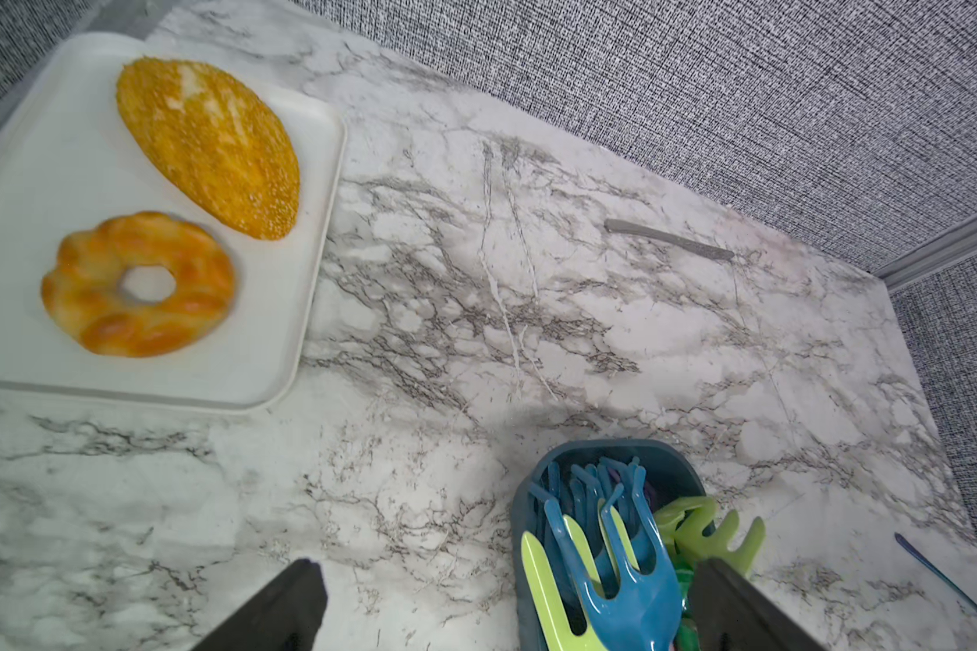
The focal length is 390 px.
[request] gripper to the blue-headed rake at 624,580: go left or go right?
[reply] Right!
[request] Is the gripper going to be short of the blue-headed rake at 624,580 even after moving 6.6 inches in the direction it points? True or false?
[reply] false
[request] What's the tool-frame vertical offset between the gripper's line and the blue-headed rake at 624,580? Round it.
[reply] 5 inches down in the tool frame.
